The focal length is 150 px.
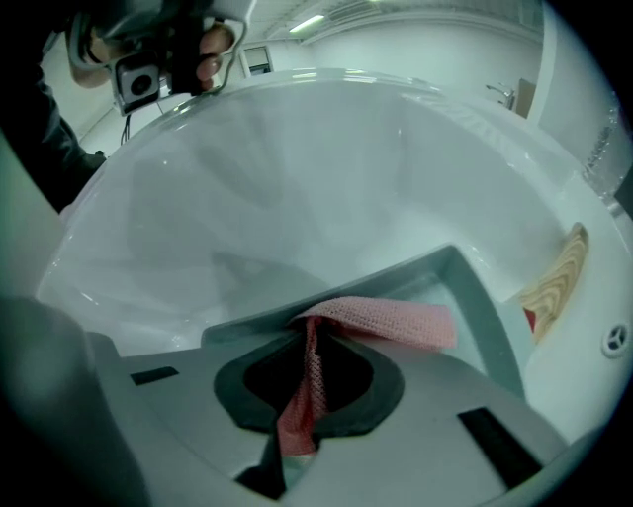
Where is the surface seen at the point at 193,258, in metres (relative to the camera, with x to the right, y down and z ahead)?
(-0.105, 0.007, 0.108)

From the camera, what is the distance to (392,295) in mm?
111

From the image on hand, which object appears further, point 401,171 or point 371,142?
point 401,171

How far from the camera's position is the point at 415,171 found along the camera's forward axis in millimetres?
150

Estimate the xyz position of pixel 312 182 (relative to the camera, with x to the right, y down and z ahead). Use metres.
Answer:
(-0.003, -0.060, 0.125)

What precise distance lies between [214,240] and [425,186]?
23.2cm

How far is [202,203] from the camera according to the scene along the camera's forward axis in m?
0.093

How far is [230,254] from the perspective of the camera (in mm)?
124

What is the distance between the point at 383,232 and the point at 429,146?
0.384 ft

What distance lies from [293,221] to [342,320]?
9.2 centimetres

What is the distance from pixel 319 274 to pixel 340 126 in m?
0.140

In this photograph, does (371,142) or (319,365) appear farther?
(371,142)

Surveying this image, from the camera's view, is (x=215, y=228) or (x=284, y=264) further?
(x=284, y=264)

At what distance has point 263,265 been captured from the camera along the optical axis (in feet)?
0.458

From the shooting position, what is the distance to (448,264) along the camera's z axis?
0.094m

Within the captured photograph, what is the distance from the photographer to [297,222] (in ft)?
0.448

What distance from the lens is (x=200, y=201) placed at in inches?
3.62

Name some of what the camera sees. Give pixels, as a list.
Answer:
- pink mesh scrubber (396, 319)
- wooden handle (559, 272)
